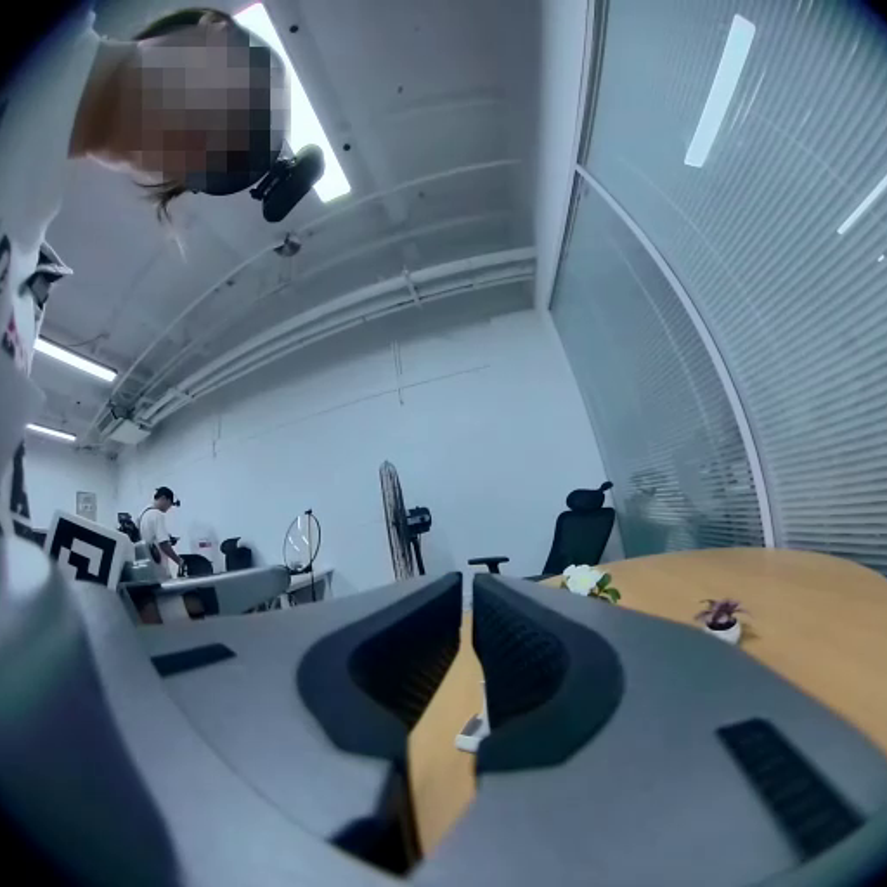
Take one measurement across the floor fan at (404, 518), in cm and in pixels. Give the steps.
True size ≈ 26.1 cm
Endpoints: (387, 521), (430, 514)
Size in pixels = √((430 - 387)² + (521 - 514)²) = 44 px
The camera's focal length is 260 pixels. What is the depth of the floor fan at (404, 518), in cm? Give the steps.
Distance from the camera = focal length · true size / size in pixels = 260 · 26.1 / 44 = 154.2 cm
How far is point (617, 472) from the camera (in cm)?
145.0
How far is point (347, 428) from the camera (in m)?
2.15
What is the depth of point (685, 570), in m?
0.58
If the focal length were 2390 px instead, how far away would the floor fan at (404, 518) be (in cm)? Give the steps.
Distance from the camera = focal length · true size / size in pixels = 2390 · 26.1 / 44 = 1417.7 cm
